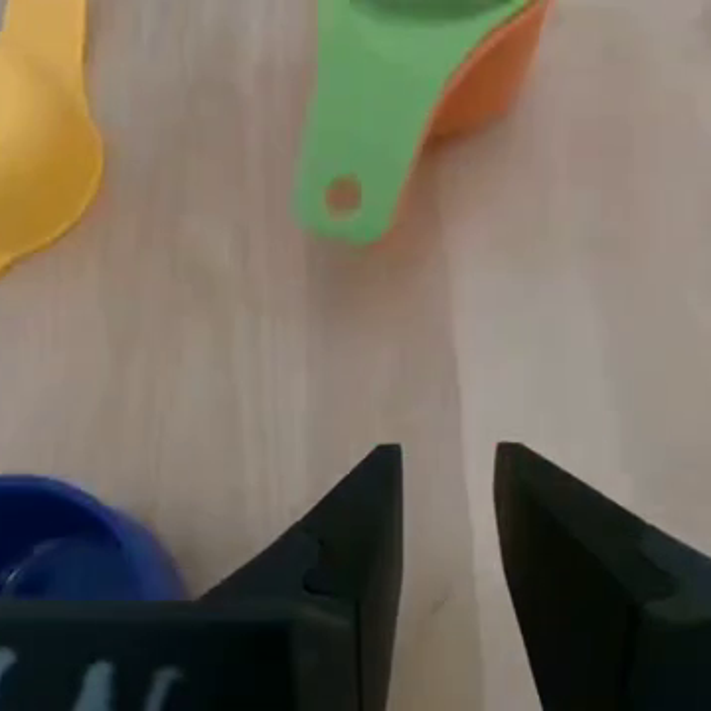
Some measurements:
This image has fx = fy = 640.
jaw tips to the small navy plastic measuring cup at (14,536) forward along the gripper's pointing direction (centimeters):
3
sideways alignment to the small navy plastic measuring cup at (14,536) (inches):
4 to the left
